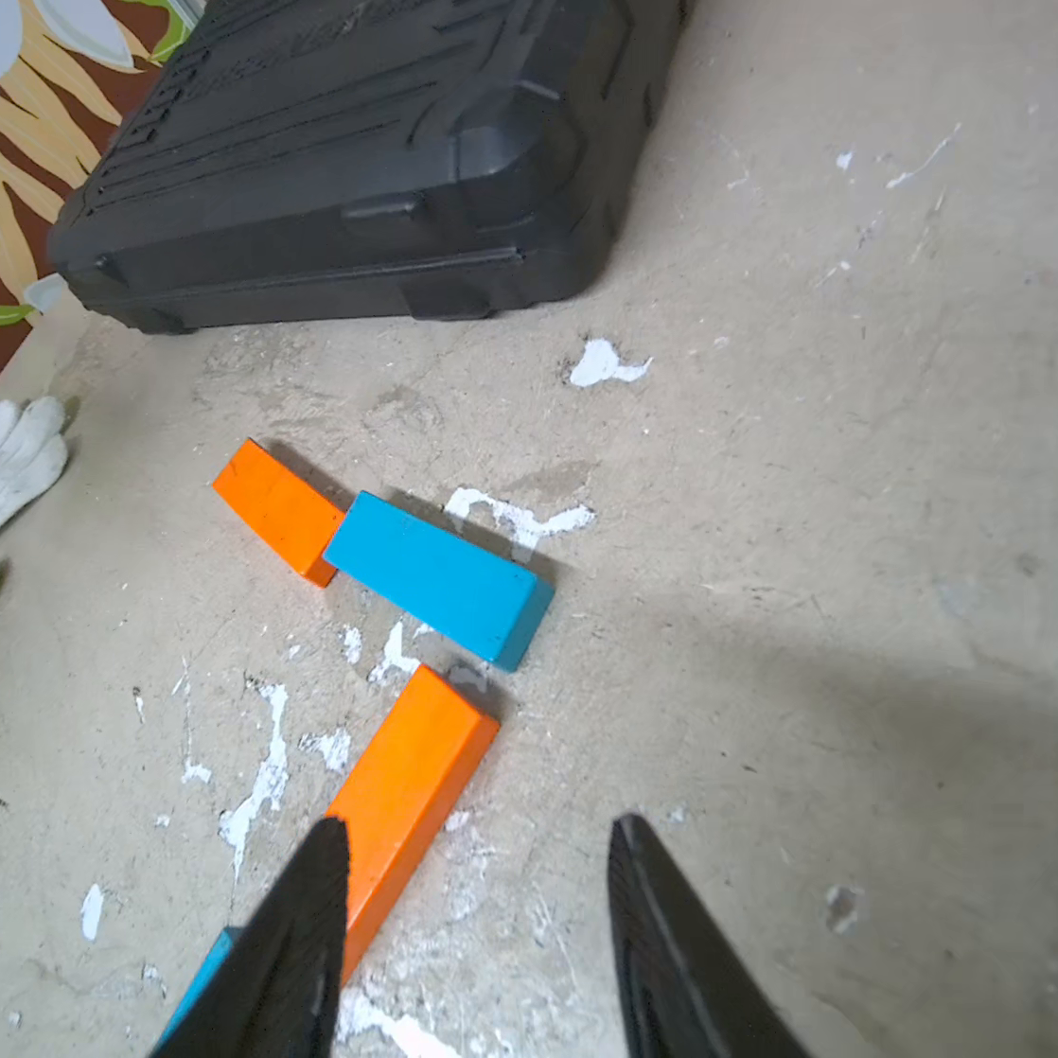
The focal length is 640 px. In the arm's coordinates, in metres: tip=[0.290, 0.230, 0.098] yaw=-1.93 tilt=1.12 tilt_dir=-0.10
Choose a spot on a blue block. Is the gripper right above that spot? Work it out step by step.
Blue block: at (449, 582)
Going straight down, the gripper lands at: (639, 897)
Error right in the picture ≈ -0.048 m
Error up in the picture ≈ 0.085 m
Picture right, in the arm's axes = (cos(yaw), sin(yaw)) = (cos(-1.93), sin(-1.93)) = (-0.352, -0.936)
Picture up, in the arm's axes = (-sin(yaw), cos(yaw)) = (0.936, -0.352)
Move = error right * picture right + error up * picture up = -0.048 * (-0.352, -0.936) + 0.085 * (0.936, -0.352) = (0.096, 0.015) m
New position = tip + move = (0.290, 0.230) + (0.096, 0.015) = (0.386, 0.245) m
Distance to move = sqrt(0.096^2 + 0.015^2) = 0.097 m
Lined up (within 0.02 m)? 0.097 >= 0.02, so no
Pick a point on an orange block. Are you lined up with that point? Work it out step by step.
Orange block: at (291, 516)
Going straight down, the gripper lands at: (639, 897)
Error right in the picture ≈ -0.124 m
Error up in the picture ≈ 0.130 m
Picture right, in the arm's axes = (cos(yaw), sin(yaw)) = (cos(-1.93), sin(-1.93)) = (-0.352, -0.936)
Picture up, in the arm's axes = (-sin(yaw), cos(yaw)) = (0.936, -0.352)
Move = error right * picture right + error up * picture up = -0.124 * (-0.352, -0.936) + 0.130 * (0.936, -0.352) = (0.165, 0.070) m
New position = tip + move = (0.290, 0.230) + (0.165, 0.070) = (0.455, 0.300) m
Distance to move = sqrt(0.165^2 + 0.070^2) = 0.179 m
Lined up (within 0.02 m)? 0.179 >= 0.02, so no
